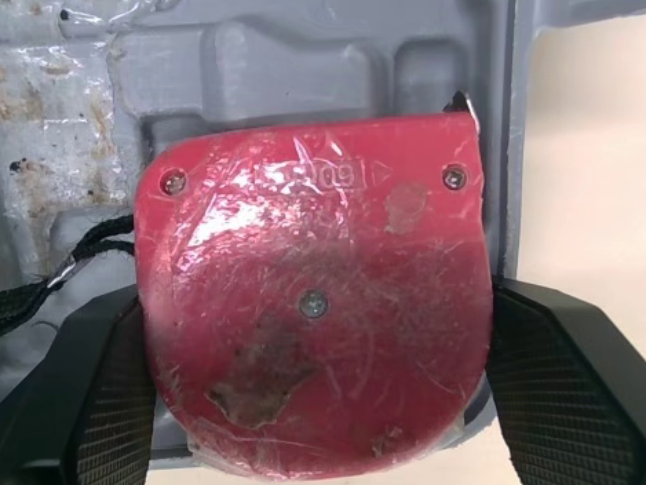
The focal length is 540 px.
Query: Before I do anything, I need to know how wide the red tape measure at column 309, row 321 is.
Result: about 2.2 in
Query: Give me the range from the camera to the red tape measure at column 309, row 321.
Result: about 3.4 in
